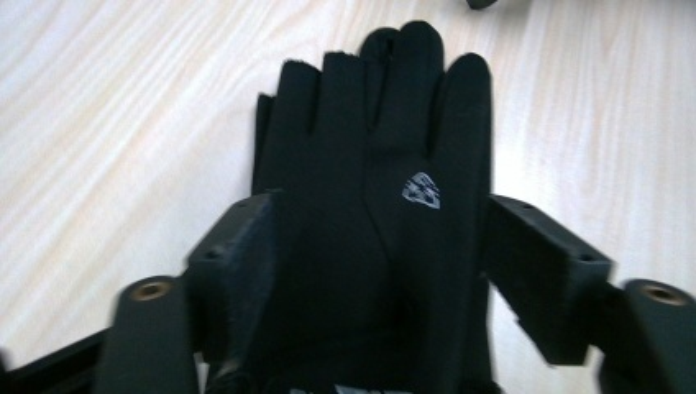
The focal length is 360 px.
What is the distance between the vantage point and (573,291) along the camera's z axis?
0.219 ft

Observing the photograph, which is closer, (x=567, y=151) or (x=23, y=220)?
(x=23, y=220)

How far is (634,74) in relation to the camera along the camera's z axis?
0.217m

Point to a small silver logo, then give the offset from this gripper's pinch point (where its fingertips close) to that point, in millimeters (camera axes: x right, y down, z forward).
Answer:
(422, 191), offset (25, -10, 52)

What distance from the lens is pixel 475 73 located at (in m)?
0.198

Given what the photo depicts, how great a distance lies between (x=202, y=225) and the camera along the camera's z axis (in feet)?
0.519

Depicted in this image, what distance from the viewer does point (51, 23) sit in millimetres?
193

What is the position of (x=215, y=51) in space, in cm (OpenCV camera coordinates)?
(-7.3, -8.1, 19.7)

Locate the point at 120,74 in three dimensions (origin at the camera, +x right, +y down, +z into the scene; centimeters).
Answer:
(-11.9, -6.4, 18.5)

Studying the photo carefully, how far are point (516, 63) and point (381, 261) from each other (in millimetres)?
152

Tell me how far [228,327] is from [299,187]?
0.325ft

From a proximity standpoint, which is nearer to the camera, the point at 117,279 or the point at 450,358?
the point at 450,358

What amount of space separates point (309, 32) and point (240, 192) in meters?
0.108

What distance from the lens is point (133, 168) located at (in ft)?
0.543

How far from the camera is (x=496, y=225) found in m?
0.091

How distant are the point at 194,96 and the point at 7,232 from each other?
0.099 metres

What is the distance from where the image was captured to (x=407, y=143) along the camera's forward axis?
0.176 m

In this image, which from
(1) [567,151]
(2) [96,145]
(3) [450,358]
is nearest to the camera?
(3) [450,358]
